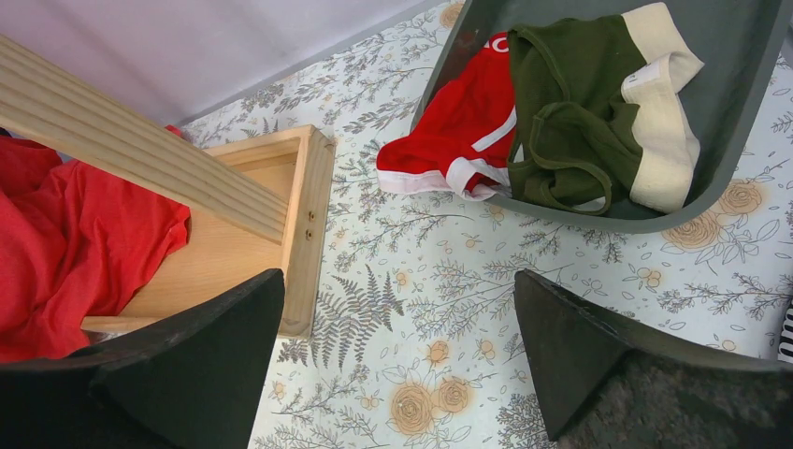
In the camera image, if the gripper moves a little to the left, is it moving toward or away from the wooden beam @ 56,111?
toward
From the camera's view, which way, left or right, would the gripper need to slide to meet the wooden beam?
left
If a hook dragged the grey tray @ 733,30 horizontally until it reached the nearer side edge of the picture, would it move left or right?
right
If the grey tray @ 733,30 gets towed away from the middle of the image, which side goes first, left or right?
right
